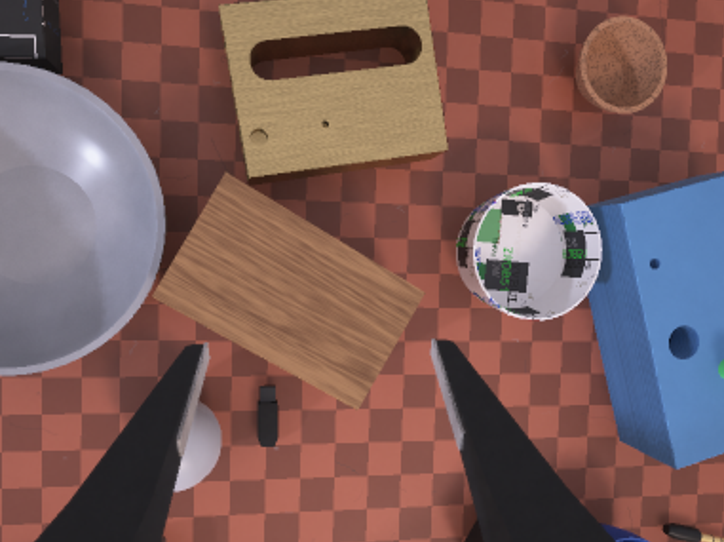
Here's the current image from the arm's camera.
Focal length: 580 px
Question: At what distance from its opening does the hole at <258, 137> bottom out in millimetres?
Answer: about 8 mm

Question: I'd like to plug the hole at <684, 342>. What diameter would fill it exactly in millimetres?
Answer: about 22 mm

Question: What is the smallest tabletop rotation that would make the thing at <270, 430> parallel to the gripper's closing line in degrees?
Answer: about 89 degrees

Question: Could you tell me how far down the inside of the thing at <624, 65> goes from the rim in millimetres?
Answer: about 25 mm

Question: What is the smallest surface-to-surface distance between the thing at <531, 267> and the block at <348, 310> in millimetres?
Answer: about 44 mm

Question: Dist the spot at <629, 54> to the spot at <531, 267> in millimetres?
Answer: about 164 mm

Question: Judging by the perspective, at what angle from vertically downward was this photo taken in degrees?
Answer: about 11 degrees

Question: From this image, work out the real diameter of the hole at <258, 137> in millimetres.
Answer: about 10 mm

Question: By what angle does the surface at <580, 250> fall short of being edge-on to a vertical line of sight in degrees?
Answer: about 6 degrees

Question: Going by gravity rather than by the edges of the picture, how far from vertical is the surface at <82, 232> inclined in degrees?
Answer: about 90 degrees

